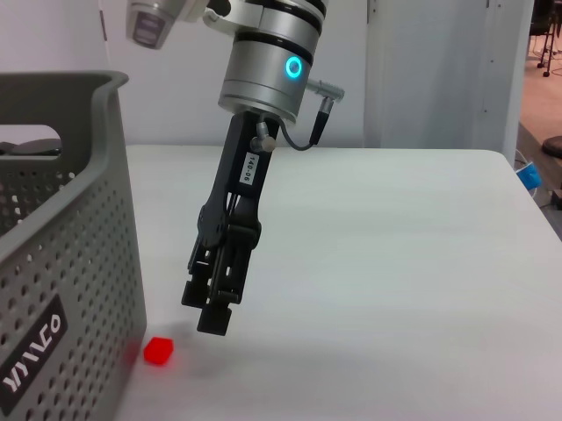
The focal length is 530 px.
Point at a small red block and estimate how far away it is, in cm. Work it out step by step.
Pixel: (159, 351)
Endpoints: (143, 351), (173, 351)
Apparent span = 173 − 143 = 30 px
Physical span ≈ 2.1 cm
Distance = focal length × physical span / apparent span = 530 × 2.1 / 30 = 37.1 cm
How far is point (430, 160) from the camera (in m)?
0.74
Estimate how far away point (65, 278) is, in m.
0.26
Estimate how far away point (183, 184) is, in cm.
70.2
